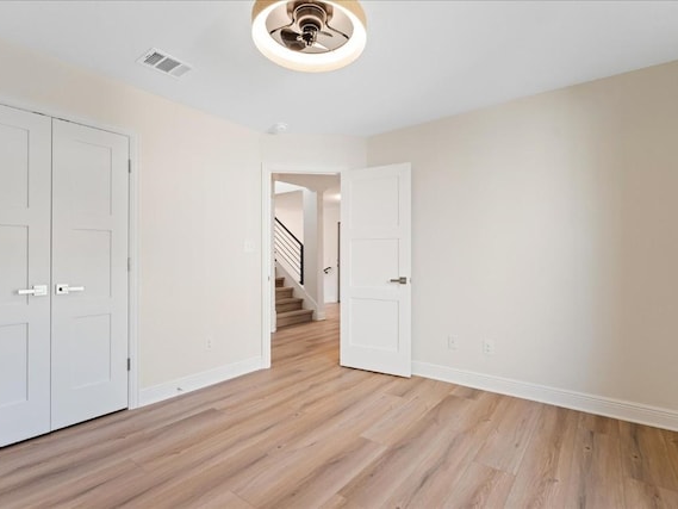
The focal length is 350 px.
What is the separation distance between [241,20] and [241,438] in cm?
260

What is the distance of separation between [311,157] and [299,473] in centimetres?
302

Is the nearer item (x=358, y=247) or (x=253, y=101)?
(x=253, y=101)

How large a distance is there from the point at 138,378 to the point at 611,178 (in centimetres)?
402

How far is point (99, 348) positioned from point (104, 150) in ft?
4.93

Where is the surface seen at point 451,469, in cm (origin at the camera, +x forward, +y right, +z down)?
(201, 64, 123)

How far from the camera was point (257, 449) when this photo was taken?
222 centimetres

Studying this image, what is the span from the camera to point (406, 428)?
8.14ft

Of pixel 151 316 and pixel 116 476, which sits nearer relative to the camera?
pixel 116 476

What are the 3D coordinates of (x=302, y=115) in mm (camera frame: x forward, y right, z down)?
(3383, -352, -1336)

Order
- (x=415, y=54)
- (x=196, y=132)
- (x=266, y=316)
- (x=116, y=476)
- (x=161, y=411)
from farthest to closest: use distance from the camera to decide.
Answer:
(x=266, y=316), (x=196, y=132), (x=161, y=411), (x=415, y=54), (x=116, y=476)

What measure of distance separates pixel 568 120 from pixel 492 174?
68cm

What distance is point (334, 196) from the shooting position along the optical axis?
8.39 metres

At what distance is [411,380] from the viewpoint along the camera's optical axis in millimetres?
3442

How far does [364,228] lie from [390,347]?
1.28 m

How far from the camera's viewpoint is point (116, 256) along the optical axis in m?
2.78

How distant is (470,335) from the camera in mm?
3297

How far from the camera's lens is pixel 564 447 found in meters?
2.21

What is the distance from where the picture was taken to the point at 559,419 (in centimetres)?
259

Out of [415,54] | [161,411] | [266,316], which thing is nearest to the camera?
[415,54]

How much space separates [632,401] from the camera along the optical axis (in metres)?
2.54

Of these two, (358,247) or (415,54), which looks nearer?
(415,54)

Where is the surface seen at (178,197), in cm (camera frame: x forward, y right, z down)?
(316, -143, -51)
